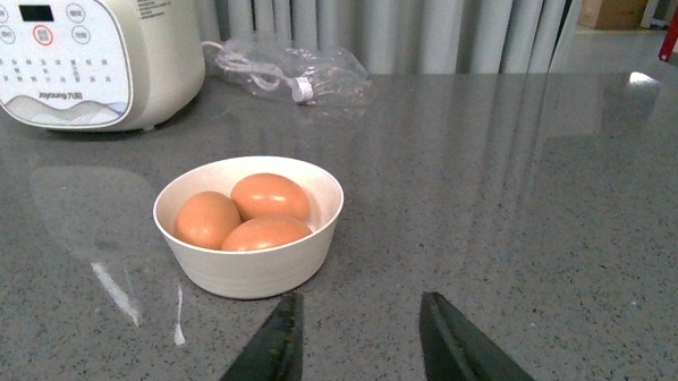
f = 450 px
gripper advance needed to reach the cooker at (78, 33) = 0.361 m
the round white bowl at (249, 261) horizontal offset from tool tip = Left by 0.043 m
the cooker at (78, 33) offset left or right of the fingertips = Left by 0.229 m
